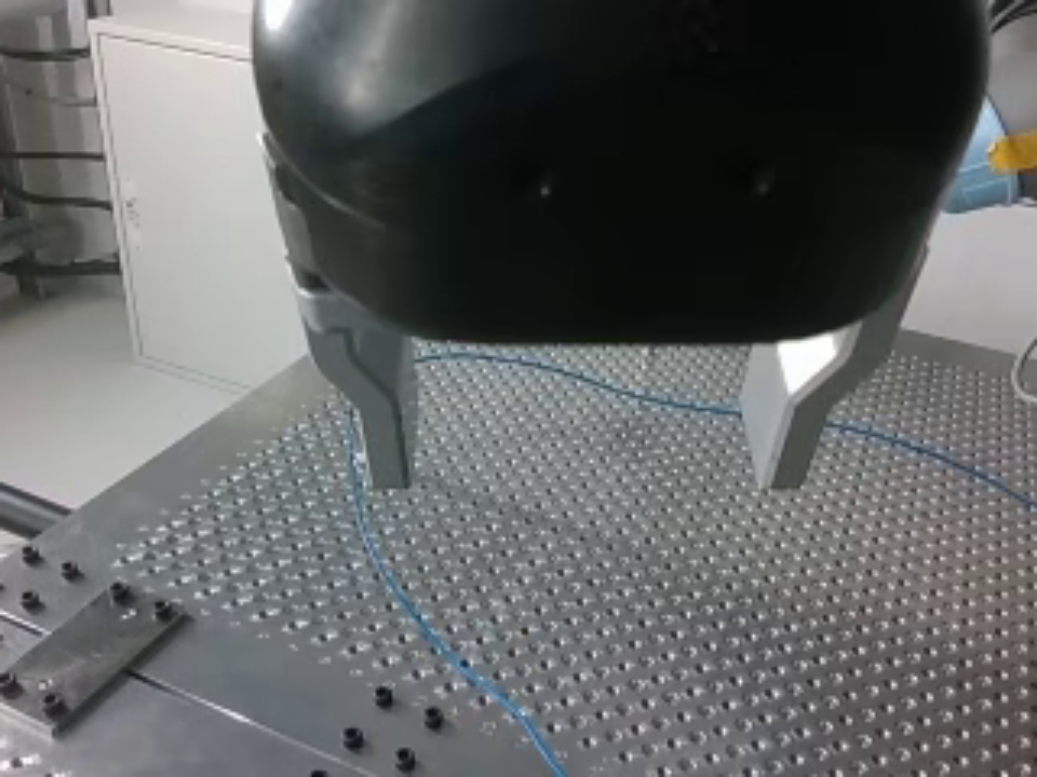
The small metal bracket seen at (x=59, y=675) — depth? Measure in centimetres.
51.4 cm
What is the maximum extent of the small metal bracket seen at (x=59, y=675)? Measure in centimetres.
9.8 cm
